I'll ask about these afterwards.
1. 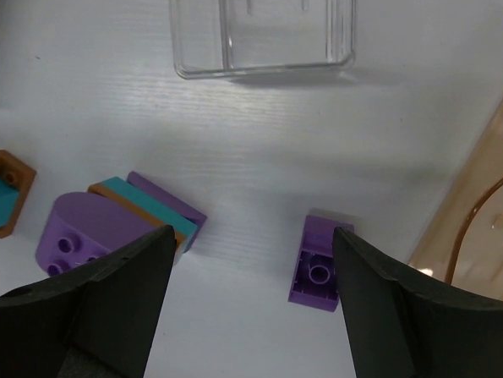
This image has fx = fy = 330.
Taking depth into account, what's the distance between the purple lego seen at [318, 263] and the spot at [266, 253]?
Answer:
1.6 inches
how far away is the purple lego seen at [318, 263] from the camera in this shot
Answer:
8.1 inches
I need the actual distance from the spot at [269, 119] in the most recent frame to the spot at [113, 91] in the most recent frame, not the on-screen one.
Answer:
4.3 inches
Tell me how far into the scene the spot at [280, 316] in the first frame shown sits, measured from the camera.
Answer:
9.5 inches
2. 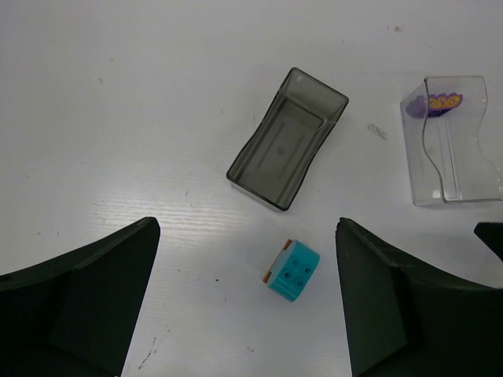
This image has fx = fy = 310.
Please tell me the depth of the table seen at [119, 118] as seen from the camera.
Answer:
16.1 inches
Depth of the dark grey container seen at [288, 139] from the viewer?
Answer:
16.6 inches
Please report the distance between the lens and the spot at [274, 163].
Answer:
16.3 inches
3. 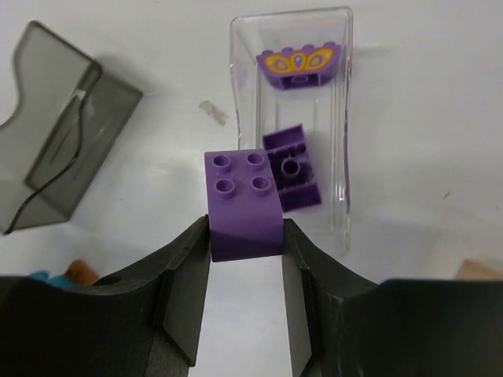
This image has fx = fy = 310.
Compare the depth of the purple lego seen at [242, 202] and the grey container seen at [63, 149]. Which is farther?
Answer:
the grey container
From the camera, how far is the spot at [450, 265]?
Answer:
9.3 inches
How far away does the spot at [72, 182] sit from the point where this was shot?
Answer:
11.0 inches
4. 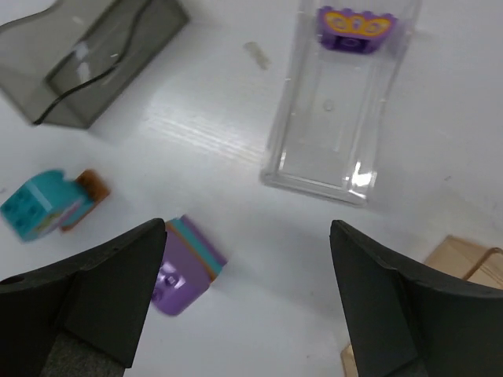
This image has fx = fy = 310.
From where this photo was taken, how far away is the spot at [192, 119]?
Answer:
11.6 inches
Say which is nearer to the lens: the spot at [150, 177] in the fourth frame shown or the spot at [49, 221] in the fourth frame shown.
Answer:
the spot at [49, 221] in the fourth frame shown
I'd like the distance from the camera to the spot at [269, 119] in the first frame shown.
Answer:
8.3 inches
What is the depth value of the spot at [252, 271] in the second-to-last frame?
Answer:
10.6 inches
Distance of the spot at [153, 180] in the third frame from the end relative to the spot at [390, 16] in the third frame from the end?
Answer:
16.8 inches
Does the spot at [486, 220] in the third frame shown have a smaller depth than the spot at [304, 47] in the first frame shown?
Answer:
no
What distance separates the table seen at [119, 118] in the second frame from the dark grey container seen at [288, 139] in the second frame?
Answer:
9.0 inches
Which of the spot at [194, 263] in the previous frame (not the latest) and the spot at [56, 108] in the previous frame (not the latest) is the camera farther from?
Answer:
the spot at [56, 108] in the previous frame (not the latest)
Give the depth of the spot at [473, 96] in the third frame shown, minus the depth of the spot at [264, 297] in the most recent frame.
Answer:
-2.4 inches
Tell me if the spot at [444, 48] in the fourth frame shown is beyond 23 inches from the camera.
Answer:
no
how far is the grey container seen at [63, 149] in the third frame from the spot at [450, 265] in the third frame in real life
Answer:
14.5 inches
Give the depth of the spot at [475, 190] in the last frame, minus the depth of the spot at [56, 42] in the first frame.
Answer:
1.6 inches
